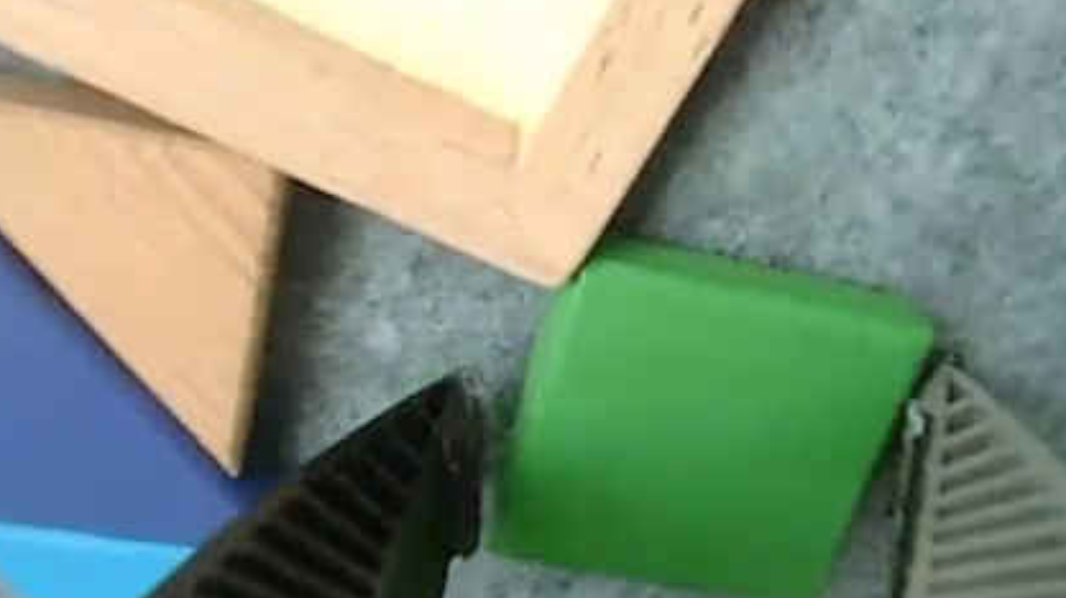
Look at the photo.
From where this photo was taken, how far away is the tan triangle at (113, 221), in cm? 10.2 cm
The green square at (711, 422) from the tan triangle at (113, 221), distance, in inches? 2.3 in
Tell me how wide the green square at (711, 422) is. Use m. 0.035 m
